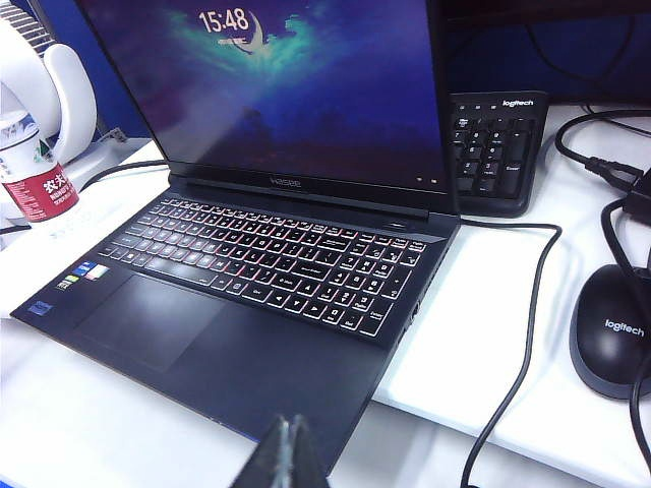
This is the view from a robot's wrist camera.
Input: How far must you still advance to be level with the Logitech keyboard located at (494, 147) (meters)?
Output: 0.371 meters
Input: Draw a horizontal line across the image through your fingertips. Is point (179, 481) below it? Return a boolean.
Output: True
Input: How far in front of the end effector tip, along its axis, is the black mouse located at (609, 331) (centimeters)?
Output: 14.5 centimeters
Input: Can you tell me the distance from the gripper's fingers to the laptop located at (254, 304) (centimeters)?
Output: 29.1 centimeters
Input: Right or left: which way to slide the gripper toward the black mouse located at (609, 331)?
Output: Right
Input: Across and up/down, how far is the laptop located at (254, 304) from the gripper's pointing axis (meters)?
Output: Left 0.059 meters; down 0.161 meters
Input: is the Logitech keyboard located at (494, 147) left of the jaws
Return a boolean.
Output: False
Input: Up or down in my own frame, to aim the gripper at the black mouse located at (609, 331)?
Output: Down
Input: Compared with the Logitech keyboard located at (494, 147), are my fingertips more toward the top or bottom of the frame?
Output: Bottom
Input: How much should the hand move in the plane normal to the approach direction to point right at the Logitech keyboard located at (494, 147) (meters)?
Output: Right 0.159 meters; down 0.075 meters
